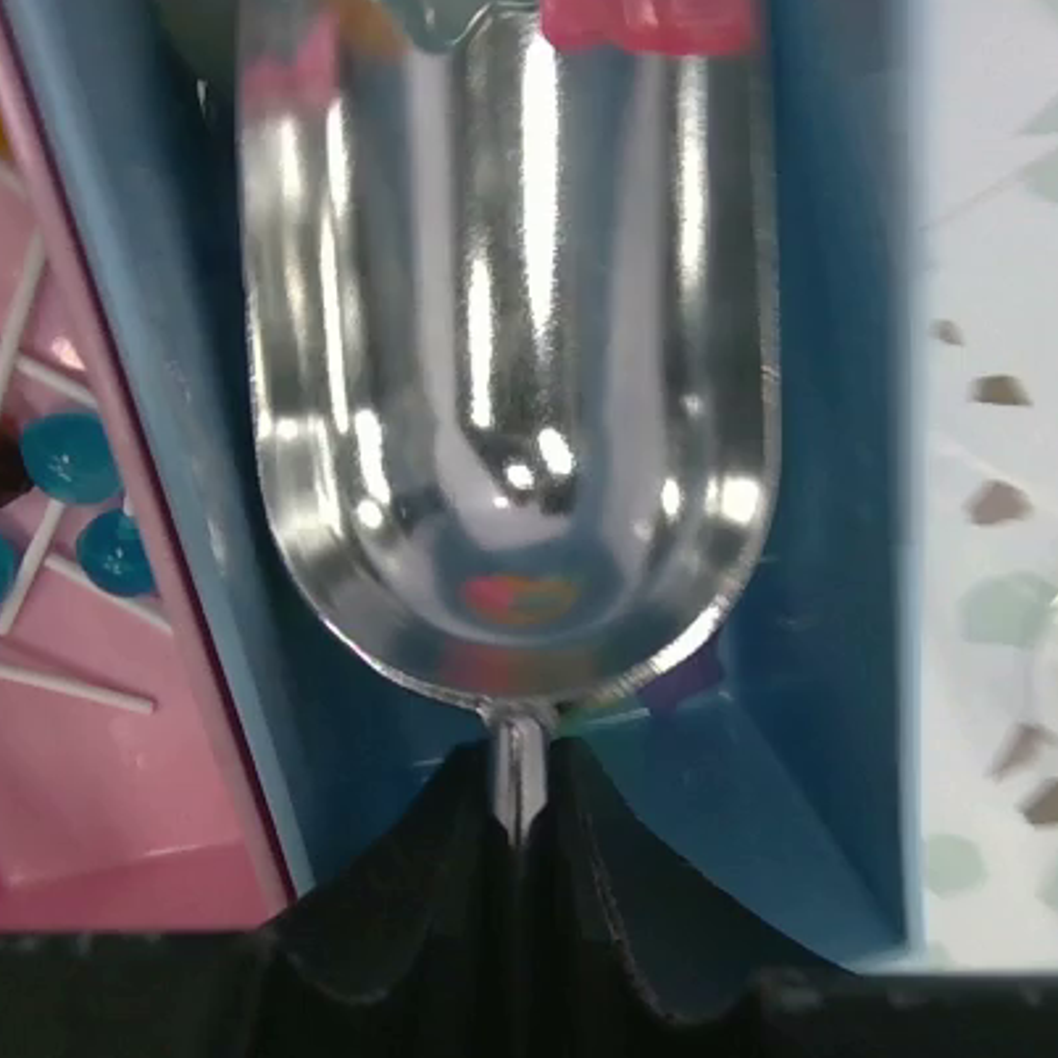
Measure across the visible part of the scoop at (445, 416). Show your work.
True size ≈ 6.4 cm
Edges: (256, 420), (777, 411)
Size in pixels = √((777 - 256)² + (420 - 411)²) = 521 px
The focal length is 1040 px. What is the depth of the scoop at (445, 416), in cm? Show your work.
Distance = focal length × true size / size in pixels = 1040 × 6.4 / 521 = 12.8 cm
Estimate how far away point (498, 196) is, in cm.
12.6
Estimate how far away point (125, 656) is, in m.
0.184
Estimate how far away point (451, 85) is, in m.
0.124
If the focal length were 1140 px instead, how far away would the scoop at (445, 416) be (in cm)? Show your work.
Distance = focal length × true size / size in pixels = 1140 × 6.4 / 521 = 14.0 cm
